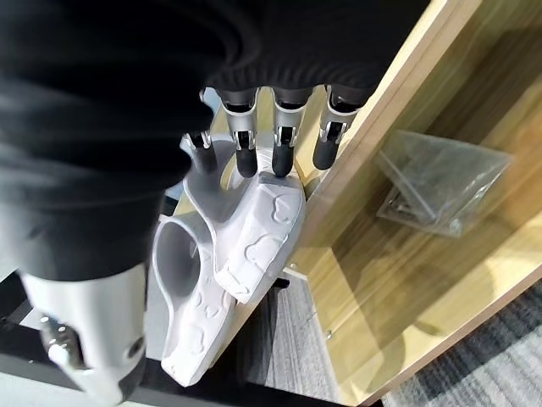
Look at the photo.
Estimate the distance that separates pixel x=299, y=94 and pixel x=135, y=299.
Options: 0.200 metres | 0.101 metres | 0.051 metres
0.101 metres
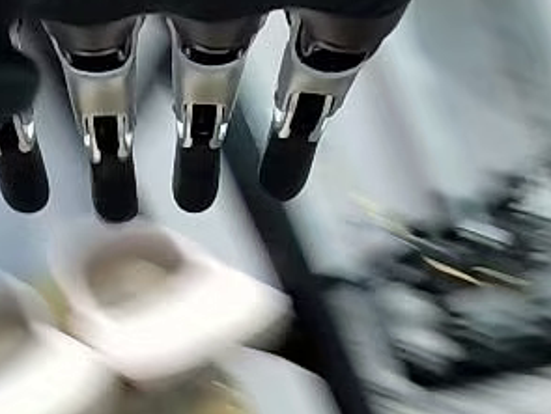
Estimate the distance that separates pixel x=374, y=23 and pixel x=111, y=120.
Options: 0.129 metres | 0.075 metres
0.075 metres
